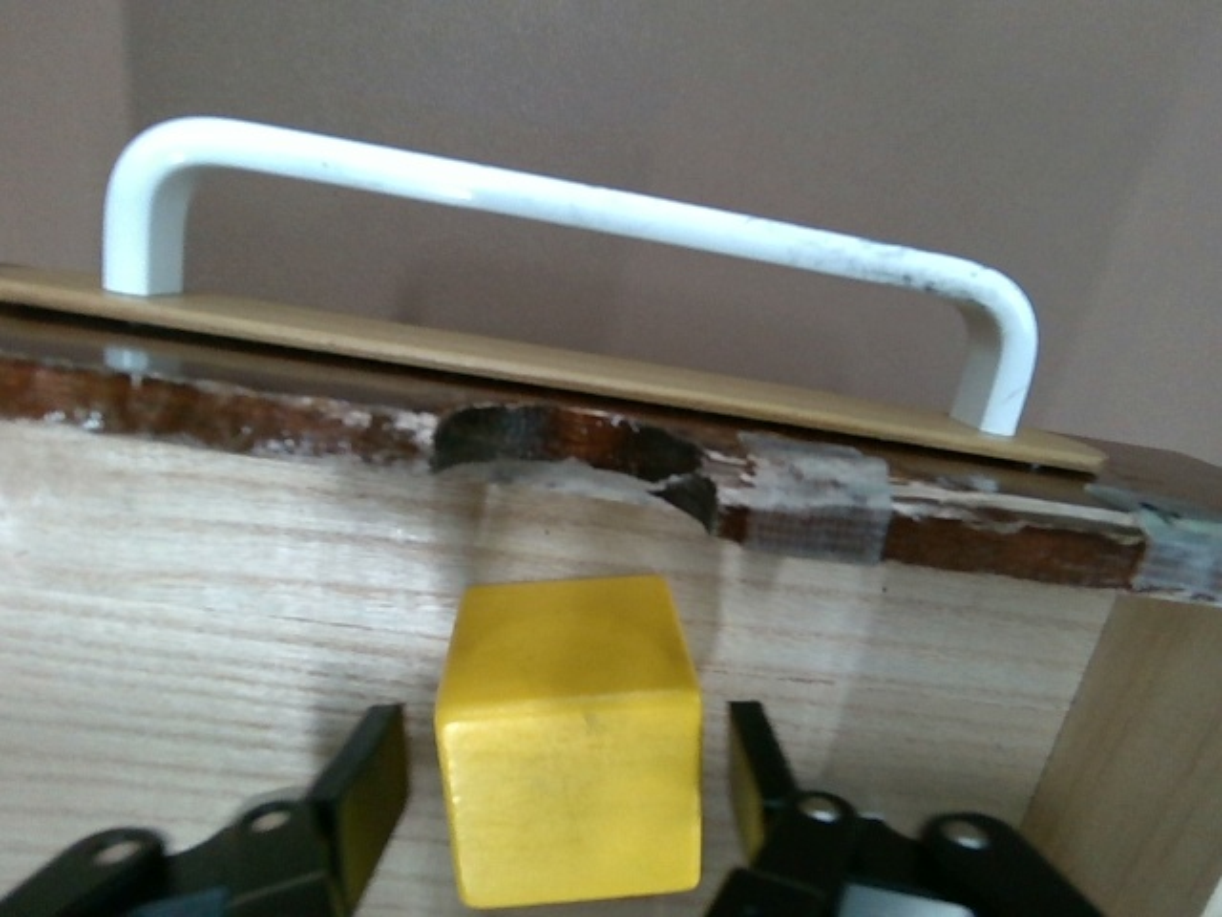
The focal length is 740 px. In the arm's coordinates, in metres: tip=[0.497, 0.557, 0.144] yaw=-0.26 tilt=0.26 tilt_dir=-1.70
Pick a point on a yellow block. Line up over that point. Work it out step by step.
Yellow block: at (569, 692)
Where the gripper would land: (566, 730)
Gap right in the picture ≈ 0.002 m
Gap up in the picture ≈ 0.026 m
Picture right, in the arm's axes = (cos(yaw), sin(yaw)) = (cos(-0.26), sin(-0.26)) = (0.966, -0.257)
Picture up, in the arm's axes = (-sin(yaw), cos(yaw)) = (0.257, 0.966)
Move = gap right × picture right + gap up × picture up = 0.002 × (0.966, -0.257) + 0.026 × (0.257, 0.966) = (0.009, 0.025) m
Goal = tip + move = (0.497, 0.557) + (0.009, 0.025) = (0.506, 0.582) m
Length of the move = √(0.009² + 0.025²) = 0.027 m
Lined up before the move (within 0.02 m)? 0.027 ≥ 0.02, so no
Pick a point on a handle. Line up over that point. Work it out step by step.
Handle: at (155, 176)
Where the gripper would land: (566, 730)
Gap right in the picture ≈ -0.062 m
Gap up in the picture ≈ 0.116 m
Picture right, in the arm's axes = (cos(yaw), sin(yaw)) = (cos(-0.26), sin(-0.26)) = (0.966, -0.257)
Picture up, in the arm's axes = (-sin(yaw), cos(yaw)) = (0.257, 0.966)
Move = gap right × picture right + gap up × picture up = -0.062 × (0.966, -0.257) + 0.116 × (0.257, 0.966) = (-0.030, 0.128) m
Goal = tip + move = (0.497, 0.557) + (-0.030, 0.128) = (0.467, 0.685) m
Length of the move = √((-0.030)² + 0.128²) = 0.131 m
Lined up before the move (within 0.02 m)? 0.131 ≥ 0.02, so no
